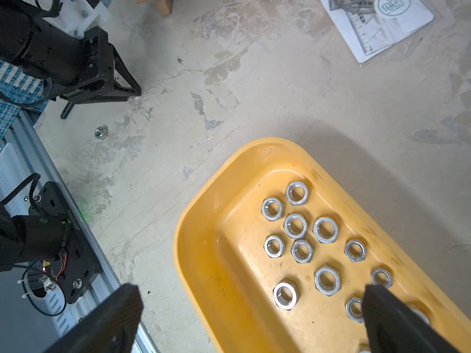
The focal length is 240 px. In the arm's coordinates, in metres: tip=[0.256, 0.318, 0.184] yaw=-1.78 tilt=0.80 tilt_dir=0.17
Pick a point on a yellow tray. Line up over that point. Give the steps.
Yellow tray: pixel (305, 340)
Spot straight below the gripper: (308, 261)
Gap right in the image: about -0.008 m
Gap up in the image: about -0.071 m
Image right, in the arm's axes = (cos(yaw), sin(yaw)) = (cos(-1.78), sin(-1.78)) = (-0.208, -0.978)
Image up, in the arm's axes = (-sin(yaw), cos(yaw)) = (0.978, -0.208)
Move = gap right * image right + gap up * image up = -0.008 * (-0.208, -0.978) + (-0.071) * (0.978, -0.208) = (-0.068, 0.023) m
New position = tip + move = (0.256, 0.318) + (-0.068, 0.023) = (0.188, 0.341) m
Distance to move = sqrt((-0.068)^2 + 0.023^2) = 0.072 m
Lined up before moving (within 0.02 m)? 0.072 >= 0.02, so no
